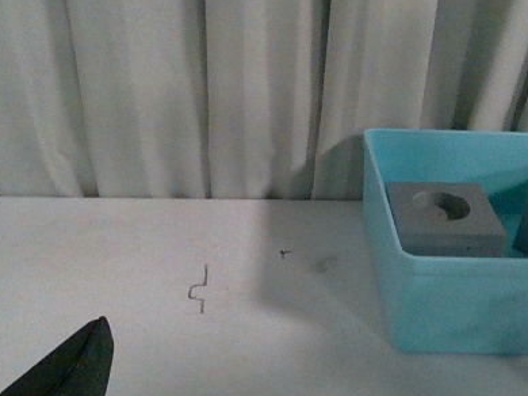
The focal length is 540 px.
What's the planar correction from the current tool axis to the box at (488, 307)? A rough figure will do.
Right: 0.16 metres, down: 0.20 metres
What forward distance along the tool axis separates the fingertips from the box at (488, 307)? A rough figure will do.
Approximately 0.24 metres
